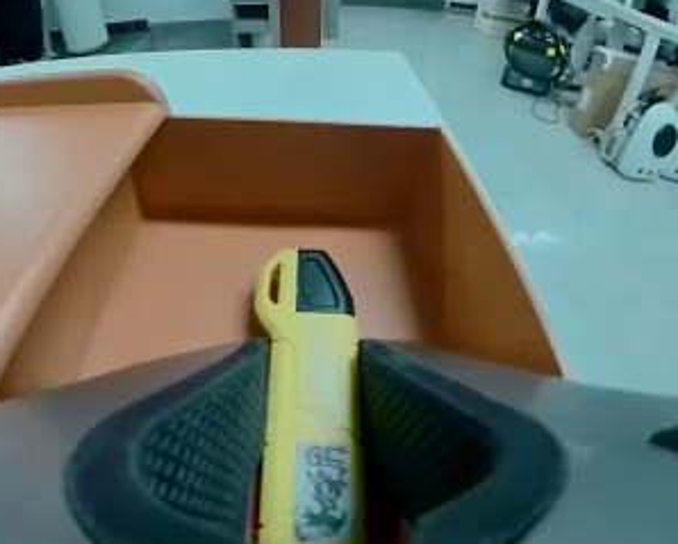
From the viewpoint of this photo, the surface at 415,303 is 154 millimeters away.
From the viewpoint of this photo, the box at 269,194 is 151 millimeters away.
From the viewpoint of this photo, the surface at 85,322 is 116 millimeters away.
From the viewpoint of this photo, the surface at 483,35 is 2927 millimeters away.
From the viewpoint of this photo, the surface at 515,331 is 101 millimeters away.
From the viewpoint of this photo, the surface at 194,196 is 148 millimeters away.
